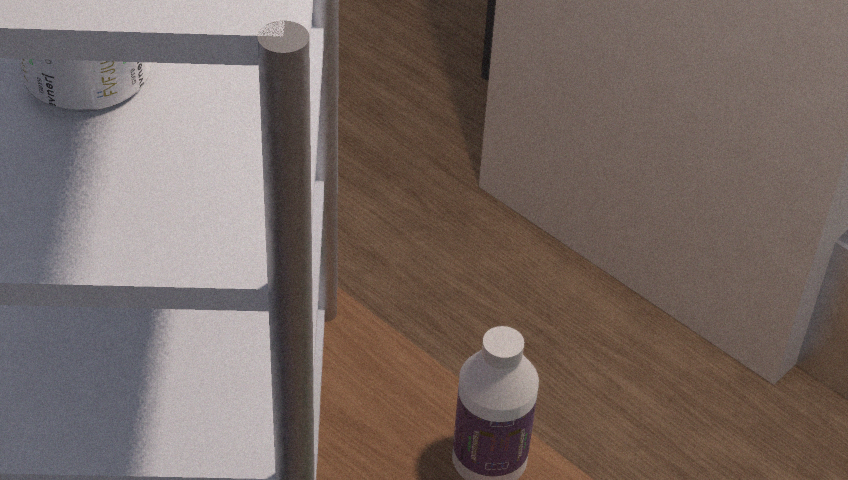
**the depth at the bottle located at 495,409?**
About 1.140 metres from the camera.

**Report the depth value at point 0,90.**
It's 0.814 metres away.

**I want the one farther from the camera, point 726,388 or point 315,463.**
Point 726,388 is further away.

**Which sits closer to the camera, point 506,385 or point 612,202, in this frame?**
point 506,385

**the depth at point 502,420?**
Maybe 1.149 metres.

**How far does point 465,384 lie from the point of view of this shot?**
Close to 1.151 metres.

